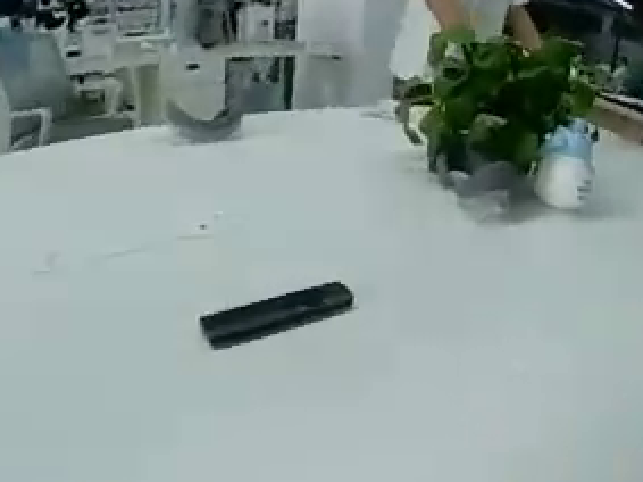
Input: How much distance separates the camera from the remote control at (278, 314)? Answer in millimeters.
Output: 447 millimeters.
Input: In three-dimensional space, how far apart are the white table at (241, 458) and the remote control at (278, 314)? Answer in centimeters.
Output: 16.2 centimeters.
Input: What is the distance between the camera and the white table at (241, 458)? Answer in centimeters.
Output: 30.8 centimeters.
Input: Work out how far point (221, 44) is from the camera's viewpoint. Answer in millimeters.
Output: 2789 millimeters.
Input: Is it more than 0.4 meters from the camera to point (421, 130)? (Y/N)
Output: Y.
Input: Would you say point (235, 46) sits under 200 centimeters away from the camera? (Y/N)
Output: N.
